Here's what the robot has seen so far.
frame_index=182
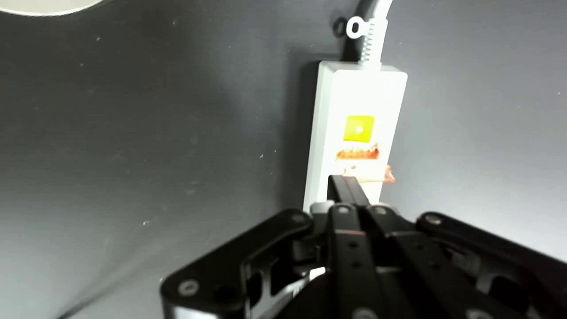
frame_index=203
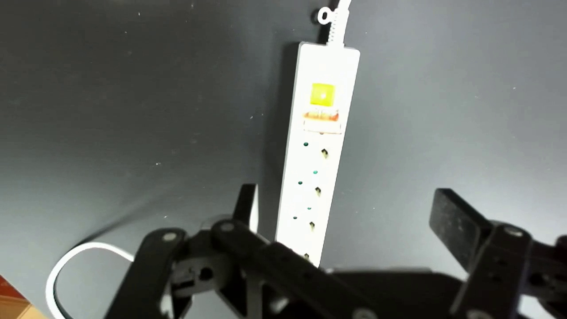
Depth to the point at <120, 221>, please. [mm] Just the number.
369

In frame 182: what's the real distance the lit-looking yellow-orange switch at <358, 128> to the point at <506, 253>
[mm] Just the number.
131

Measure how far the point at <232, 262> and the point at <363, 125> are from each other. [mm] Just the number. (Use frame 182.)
153

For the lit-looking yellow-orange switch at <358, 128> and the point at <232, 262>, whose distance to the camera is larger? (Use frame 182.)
lit-looking yellow-orange switch at <358, 128>

